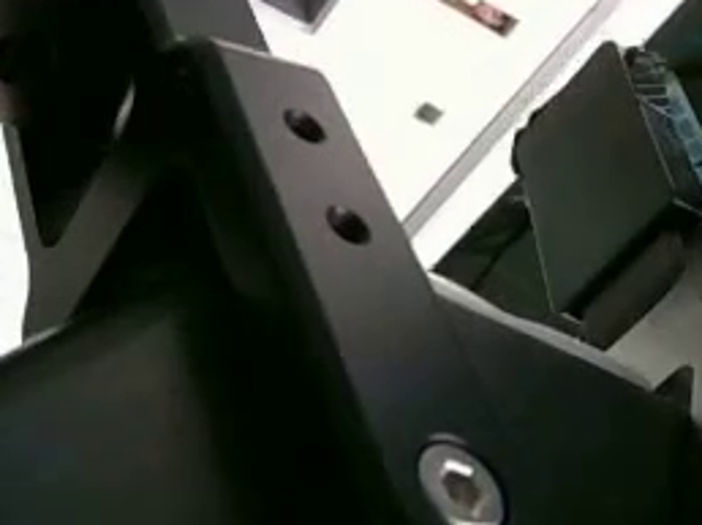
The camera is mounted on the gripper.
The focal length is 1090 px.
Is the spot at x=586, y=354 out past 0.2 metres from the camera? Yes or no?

no

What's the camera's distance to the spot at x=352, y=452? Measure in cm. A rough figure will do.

7 centimetres

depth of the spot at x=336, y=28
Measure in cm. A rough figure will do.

34 centimetres

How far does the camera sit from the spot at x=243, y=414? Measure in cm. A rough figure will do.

8 centimetres

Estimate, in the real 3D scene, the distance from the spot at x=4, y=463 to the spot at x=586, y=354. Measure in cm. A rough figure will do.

6 centimetres

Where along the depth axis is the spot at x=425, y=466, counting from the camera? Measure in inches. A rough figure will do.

3 inches

